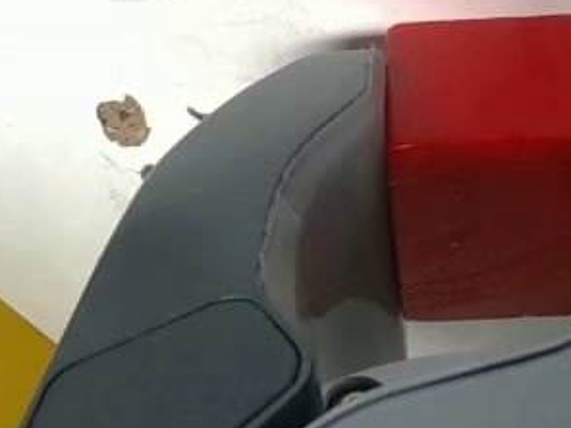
- the depth at pixel (8, 294)?
(A) 20.2 cm
(B) 7.0 cm
(C) 11.9 cm
(D) 34.2 cm
- A
- What depth would a depth sensor at the camera report for pixel (108, 274)?
(A) 8.6 cm
(B) 15.5 cm
- A
- Which is further off, pixel (336, 91) or pixel (325, 43)?
(A) pixel (325, 43)
(B) pixel (336, 91)
- A
- How far does pixel (498, 29) lie from the point of view of this shot?
(A) 13.2 cm
(B) 27.8 cm
- A
- i need the depth for pixel (126, 384)
(A) 26.3 cm
(B) 7.4 cm
(C) 11.3 cm
(D) 17.2 cm
- B
- Estimate how far from the lens pixel (58, 166) is.
(A) 27.2 cm
(B) 17.3 cm
- B
